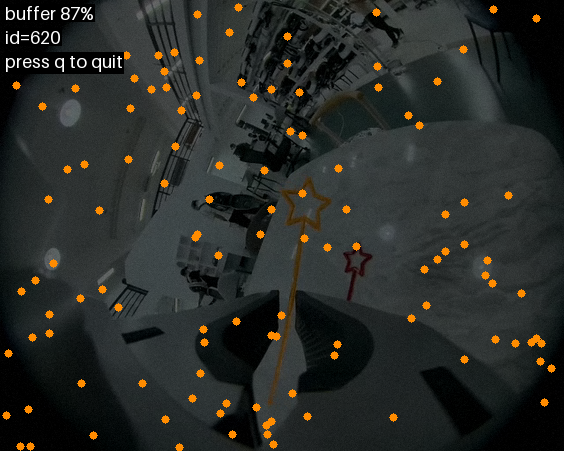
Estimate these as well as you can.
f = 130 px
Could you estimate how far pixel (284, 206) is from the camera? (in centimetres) 44.6
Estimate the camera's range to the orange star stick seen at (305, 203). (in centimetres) 34.1
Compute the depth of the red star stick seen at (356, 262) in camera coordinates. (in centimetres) 17.5
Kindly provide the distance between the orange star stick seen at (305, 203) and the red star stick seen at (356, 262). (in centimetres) 20.6
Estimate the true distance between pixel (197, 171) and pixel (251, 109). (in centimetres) 554.7
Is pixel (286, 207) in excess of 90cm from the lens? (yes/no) No
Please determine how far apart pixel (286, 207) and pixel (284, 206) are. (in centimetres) 2.3
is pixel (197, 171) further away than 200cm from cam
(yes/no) Yes
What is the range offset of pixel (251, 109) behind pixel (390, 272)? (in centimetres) 548.7
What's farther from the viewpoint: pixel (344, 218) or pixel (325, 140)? pixel (325, 140)
